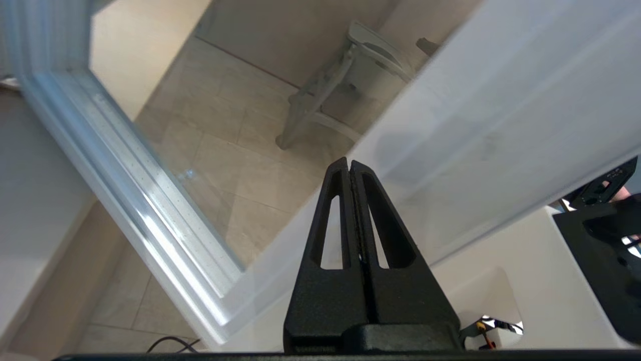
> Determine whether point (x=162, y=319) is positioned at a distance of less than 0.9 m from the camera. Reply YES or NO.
NO.
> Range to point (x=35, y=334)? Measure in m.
0.602 m.
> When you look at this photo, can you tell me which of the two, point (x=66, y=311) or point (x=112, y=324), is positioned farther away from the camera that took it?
Point (x=112, y=324).
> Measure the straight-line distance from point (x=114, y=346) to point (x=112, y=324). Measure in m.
0.069 m.
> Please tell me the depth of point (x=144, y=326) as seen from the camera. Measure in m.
1.052 m.
